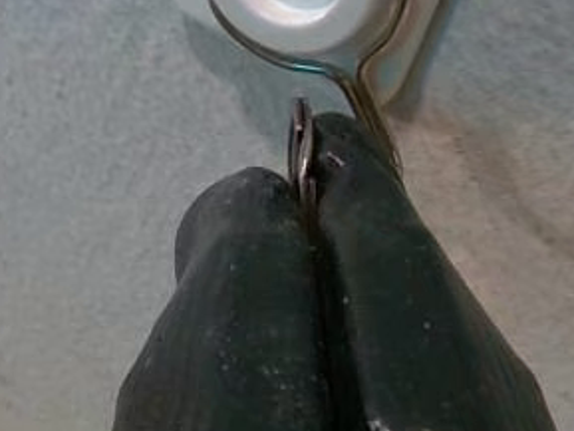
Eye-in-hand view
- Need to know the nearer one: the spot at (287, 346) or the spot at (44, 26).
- The spot at (287, 346).
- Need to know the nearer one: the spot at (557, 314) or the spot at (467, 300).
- The spot at (467, 300).
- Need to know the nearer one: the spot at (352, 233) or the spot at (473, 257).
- The spot at (352, 233).
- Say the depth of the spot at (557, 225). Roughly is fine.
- 13 centimetres.
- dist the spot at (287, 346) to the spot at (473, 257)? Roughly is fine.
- 8 centimetres.
